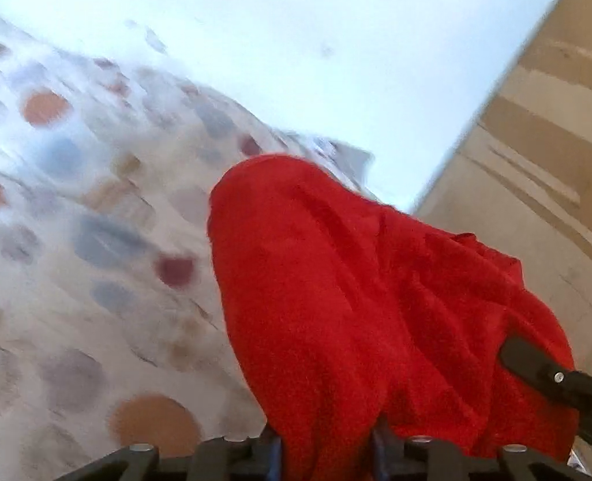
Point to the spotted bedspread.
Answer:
(35,277)

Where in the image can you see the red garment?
(370, 322)

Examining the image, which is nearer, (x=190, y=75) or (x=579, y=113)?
(x=579, y=113)

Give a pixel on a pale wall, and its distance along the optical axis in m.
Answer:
(266,22), 1.203 m

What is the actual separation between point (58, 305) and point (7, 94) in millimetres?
283

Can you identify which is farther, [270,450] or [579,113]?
[579,113]

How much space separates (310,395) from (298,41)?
130.6cm

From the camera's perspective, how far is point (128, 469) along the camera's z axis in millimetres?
80

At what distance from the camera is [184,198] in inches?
19.19

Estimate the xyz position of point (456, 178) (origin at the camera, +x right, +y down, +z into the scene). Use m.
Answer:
(0.544, -0.228, 1.418)

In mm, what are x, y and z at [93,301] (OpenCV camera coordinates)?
(-163, 43, 318)

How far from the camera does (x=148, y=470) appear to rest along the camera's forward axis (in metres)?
0.08

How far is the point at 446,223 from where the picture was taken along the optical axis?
1.38 metres

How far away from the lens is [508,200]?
1.17 meters

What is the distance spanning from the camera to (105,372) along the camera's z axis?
0.896ft

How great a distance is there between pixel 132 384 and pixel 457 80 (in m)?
1.45

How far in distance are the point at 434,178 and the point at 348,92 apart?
457 millimetres

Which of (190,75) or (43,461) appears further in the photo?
(190,75)

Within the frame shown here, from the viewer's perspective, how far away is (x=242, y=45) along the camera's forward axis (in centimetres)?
122.5

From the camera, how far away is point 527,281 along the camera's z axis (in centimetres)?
100.8
